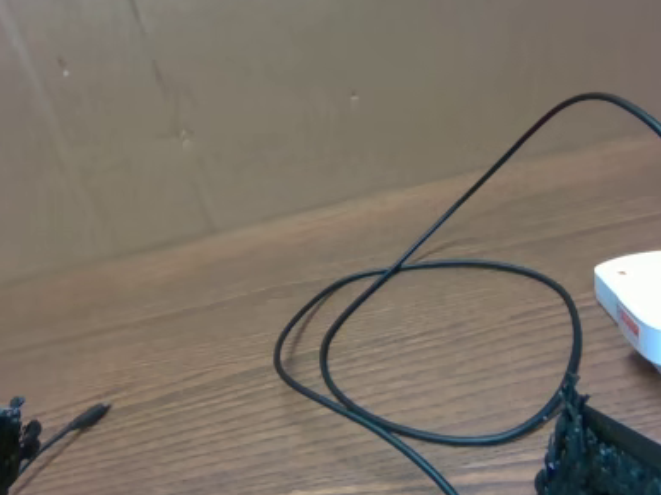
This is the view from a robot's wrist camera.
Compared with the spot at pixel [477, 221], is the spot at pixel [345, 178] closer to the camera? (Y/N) N.
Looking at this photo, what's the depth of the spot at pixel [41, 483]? Approximately 358 millimetres.
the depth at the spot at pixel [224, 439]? Approximately 358 millimetres.
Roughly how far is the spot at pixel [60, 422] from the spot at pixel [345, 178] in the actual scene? Approximately 376 millimetres.
